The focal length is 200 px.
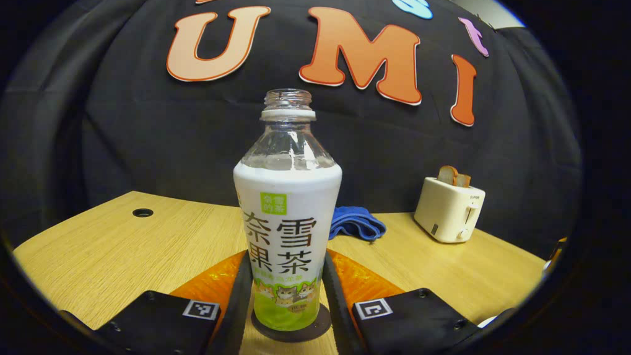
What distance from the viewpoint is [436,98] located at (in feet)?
1.67

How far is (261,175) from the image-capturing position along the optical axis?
0.271 ft

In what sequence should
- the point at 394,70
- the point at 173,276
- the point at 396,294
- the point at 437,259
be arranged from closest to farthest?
the point at 396,294, the point at 173,276, the point at 437,259, the point at 394,70

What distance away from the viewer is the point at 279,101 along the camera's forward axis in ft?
0.30

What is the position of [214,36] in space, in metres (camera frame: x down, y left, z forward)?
(-0.451, 0.264, 0.367)

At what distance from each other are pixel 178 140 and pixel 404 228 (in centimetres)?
67.5

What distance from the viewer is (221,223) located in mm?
399

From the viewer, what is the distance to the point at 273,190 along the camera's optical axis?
8.3cm

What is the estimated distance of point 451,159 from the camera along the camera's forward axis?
1.940 feet

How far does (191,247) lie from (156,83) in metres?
0.51

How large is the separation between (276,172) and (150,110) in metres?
0.56

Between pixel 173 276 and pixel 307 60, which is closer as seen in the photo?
pixel 173 276

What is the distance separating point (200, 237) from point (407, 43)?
0.83 metres

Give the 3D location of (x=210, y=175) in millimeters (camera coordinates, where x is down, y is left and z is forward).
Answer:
(-5, 276, 472)

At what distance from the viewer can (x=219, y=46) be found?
1.236 ft

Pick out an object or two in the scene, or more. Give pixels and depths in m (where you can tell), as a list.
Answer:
- toaster (449, 209): 0.401 m
- blue cloth (356, 223): 0.416 m
- dark coaster (291, 336)
- desk (136, 250): 0.204 m
- water bottle (288, 232)

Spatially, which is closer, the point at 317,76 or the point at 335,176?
the point at 335,176

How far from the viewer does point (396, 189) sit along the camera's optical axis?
584 mm
